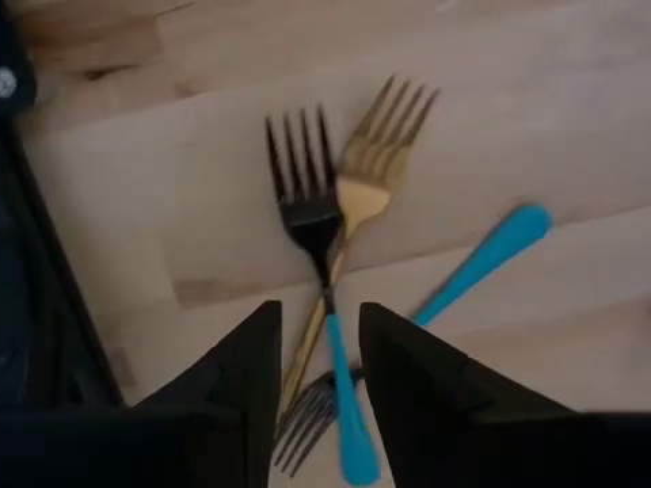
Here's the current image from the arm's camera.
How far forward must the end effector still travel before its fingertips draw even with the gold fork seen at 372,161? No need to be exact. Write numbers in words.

Four inches.

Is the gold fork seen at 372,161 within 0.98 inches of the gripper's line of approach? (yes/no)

No.

